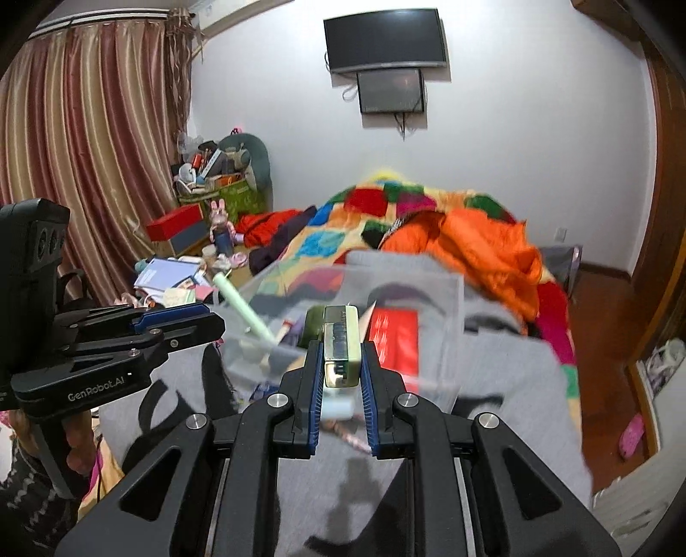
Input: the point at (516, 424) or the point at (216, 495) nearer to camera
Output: point at (216, 495)
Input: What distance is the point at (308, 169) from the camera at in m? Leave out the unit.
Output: 1.801
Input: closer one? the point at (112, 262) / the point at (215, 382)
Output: point at (215, 382)
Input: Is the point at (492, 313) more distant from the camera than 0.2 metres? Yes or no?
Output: Yes
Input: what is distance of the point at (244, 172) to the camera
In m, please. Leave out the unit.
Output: 1.772
